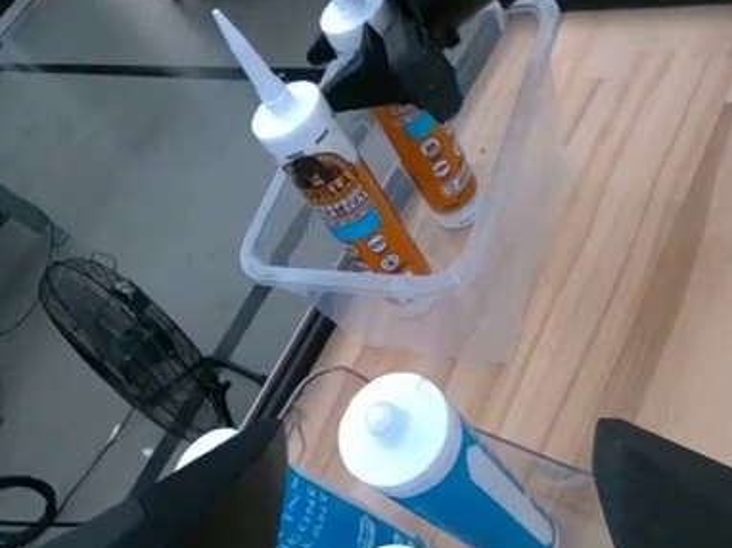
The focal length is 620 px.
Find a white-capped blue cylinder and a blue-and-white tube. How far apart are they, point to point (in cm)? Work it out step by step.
White-capped blue cylinder: pixel (414, 453), depth ≈ 23.4 cm
Blue-and-white tube: pixel (330, 529), depth ≈ 31.2 cm
Difference across the image ≈ 6.5 cm
Depth difference = 31.2 − 23.4 = 7.8 cm
Total distance = √(difference across the image² + depth difference²) = √(6.5² + 7.8²) = 10.2 cm
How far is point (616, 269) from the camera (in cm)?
48.4
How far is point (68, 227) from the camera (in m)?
2.624
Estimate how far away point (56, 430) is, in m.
2.034
